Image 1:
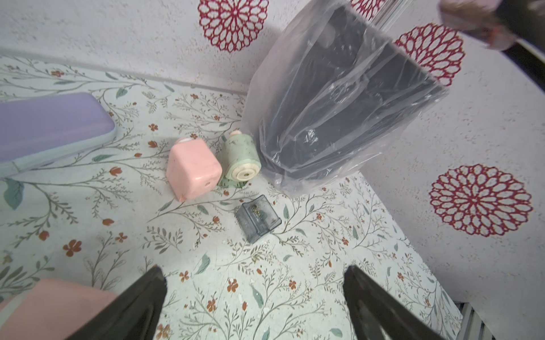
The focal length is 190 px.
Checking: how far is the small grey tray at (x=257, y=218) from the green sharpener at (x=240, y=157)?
4.2 inches.
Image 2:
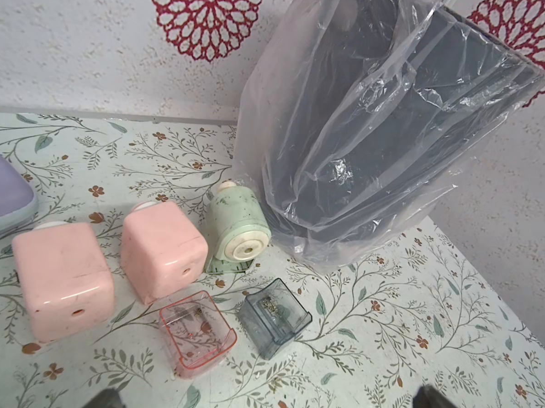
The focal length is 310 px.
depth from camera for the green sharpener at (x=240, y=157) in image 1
11.6 inches.
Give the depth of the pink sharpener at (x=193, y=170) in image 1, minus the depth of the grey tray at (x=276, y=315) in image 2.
-3.0 inches.
